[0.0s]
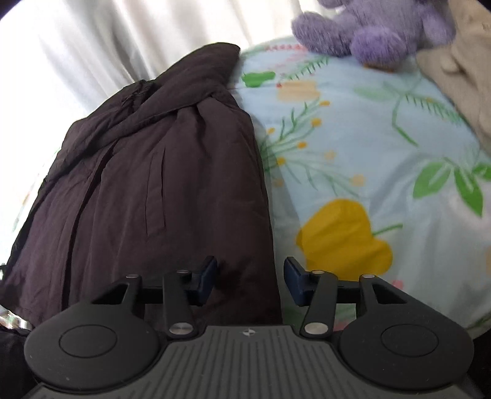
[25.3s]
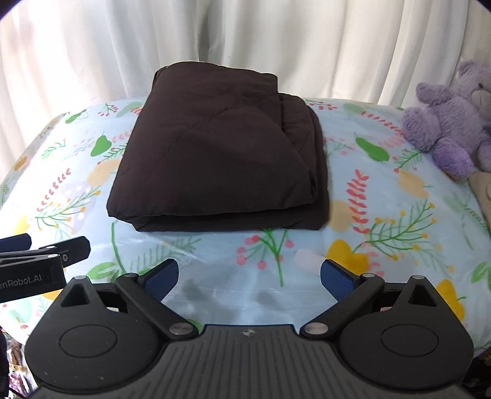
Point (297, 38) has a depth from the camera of 52.4 cm.
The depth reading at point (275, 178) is 25.0 cm.
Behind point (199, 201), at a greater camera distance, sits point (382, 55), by 22.8 cm.
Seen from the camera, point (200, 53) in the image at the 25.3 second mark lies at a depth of 61.2 cm.
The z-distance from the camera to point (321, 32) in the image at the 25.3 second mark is 49.6 cm.
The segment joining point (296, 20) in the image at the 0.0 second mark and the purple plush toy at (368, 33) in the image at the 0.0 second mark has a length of 13.9 cm.
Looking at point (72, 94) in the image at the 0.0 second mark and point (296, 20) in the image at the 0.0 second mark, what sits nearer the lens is point (296, 20) in the image at the 0.0 second mark.
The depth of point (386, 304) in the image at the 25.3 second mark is 7.3 cm.
